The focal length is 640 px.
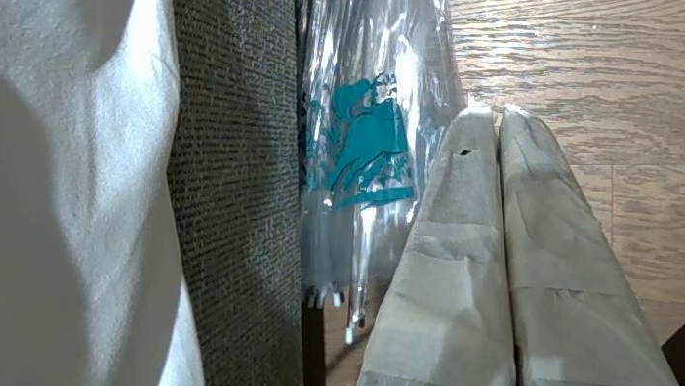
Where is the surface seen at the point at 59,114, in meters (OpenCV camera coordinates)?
(-0.089, -0.025, 0.216)

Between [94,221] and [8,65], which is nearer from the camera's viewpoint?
[8,65]

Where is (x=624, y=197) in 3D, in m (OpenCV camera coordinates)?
(0.254, 0.005, 0.541)

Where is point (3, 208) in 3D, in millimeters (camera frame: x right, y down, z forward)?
(-96, 4, 199)

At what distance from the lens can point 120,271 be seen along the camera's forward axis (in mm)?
239

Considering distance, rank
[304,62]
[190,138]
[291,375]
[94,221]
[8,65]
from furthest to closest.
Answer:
[304,62] → [291,375] → [190,138] → [94,221] → [8,65]

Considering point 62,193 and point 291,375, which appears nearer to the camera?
point 62,193

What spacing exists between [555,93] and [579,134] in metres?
0.043

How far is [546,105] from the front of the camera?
1.793 feet

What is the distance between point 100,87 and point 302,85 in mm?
297

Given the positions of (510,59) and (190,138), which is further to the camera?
(510,59)

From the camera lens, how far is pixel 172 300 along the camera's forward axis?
0.271 metres

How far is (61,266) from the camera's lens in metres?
0.219

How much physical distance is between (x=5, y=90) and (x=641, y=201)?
19.75 inches

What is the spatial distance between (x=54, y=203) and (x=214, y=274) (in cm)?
12.1

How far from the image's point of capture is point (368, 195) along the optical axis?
0.481 m

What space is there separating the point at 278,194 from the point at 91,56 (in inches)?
8.09

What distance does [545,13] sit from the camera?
0.539 meters

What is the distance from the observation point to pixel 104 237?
0.232 meters

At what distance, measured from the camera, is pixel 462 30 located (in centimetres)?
55.6

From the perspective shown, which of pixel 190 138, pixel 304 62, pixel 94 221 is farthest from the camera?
pixel 304 62

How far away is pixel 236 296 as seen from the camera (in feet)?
1.165

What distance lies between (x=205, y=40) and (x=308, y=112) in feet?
0.680
